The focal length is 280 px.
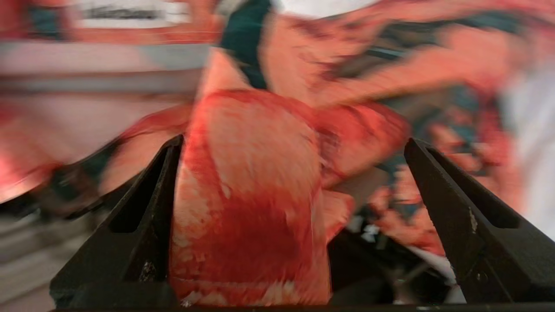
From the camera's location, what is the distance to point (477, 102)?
1.097 ft

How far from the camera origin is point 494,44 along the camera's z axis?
31.1 cm

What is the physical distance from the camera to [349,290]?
1.481ft

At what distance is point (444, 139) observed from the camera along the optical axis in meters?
0.36

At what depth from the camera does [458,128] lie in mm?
353

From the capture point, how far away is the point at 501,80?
1.032ft

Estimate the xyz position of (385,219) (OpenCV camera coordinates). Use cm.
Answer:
(18.7, 11.0, 48.3)

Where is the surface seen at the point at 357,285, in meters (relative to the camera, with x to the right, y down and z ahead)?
(0.132, 0.216, 0.463)

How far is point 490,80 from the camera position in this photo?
320 millimetres

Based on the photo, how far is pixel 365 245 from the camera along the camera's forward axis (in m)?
0.59

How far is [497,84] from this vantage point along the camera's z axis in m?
0.32
